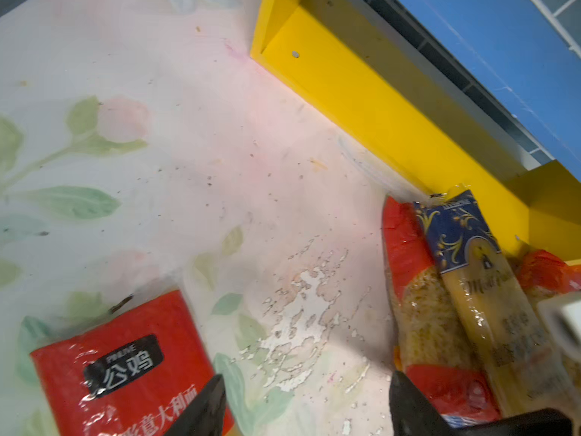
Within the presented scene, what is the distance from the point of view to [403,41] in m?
0.45

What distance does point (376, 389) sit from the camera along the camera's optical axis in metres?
0.24

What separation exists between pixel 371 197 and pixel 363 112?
11.3 cm

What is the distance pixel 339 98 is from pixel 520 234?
36.3 centimetres

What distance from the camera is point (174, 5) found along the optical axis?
11.94 inches

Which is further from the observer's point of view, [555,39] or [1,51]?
[555,39]

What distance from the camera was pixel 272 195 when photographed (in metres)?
0.27

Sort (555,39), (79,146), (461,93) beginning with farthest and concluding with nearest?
(461,93), (555,39), (79,146)

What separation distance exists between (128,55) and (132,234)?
167 millimetres

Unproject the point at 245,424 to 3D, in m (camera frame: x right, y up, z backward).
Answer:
(-0.036, -0.155, -0.196)

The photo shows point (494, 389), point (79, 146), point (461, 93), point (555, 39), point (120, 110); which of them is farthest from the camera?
point (461, 93)

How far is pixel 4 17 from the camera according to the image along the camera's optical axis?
0.24 meters

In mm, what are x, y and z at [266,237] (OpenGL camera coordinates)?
(-23, -20, -252)

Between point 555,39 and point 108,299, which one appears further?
point 555,39

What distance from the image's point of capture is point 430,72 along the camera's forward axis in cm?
44.4

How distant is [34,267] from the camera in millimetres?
188

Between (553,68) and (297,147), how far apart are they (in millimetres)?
298

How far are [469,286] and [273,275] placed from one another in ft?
0.60

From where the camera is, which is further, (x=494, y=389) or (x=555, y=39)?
(x=555, y=39)

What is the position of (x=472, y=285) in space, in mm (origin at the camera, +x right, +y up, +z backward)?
(167, -58, -218)

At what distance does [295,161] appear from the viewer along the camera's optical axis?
0.29m

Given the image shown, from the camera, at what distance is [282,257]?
0.25 meters

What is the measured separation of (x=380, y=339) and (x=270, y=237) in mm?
155
